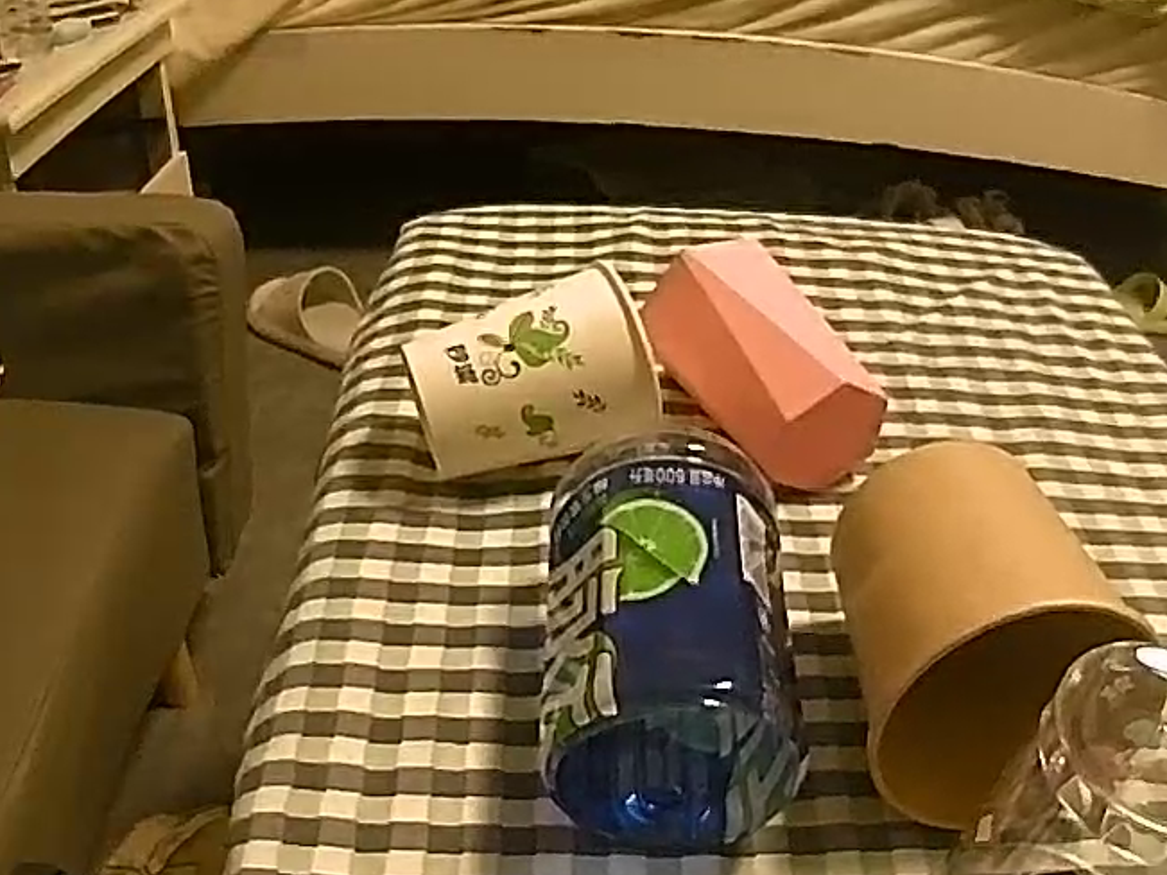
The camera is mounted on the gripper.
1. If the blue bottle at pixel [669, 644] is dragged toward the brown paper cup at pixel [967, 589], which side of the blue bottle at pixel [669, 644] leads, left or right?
Right
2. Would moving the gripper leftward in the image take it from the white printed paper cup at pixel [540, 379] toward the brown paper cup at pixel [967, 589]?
No
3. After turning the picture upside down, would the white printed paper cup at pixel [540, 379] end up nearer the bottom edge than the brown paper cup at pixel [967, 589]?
Yes
